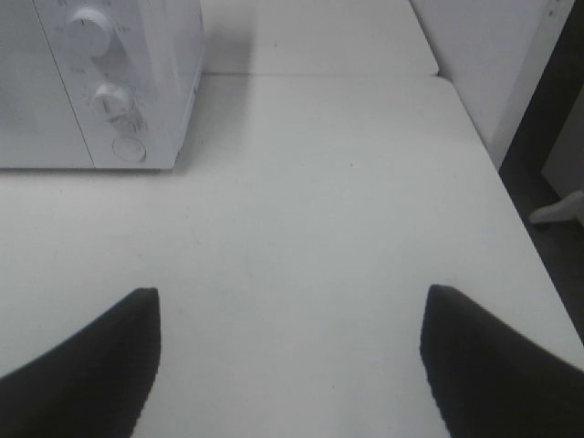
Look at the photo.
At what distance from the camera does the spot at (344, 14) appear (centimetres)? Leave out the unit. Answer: 89.8
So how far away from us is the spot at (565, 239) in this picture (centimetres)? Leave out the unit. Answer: 147.2
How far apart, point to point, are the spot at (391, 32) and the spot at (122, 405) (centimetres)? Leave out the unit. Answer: 85.9
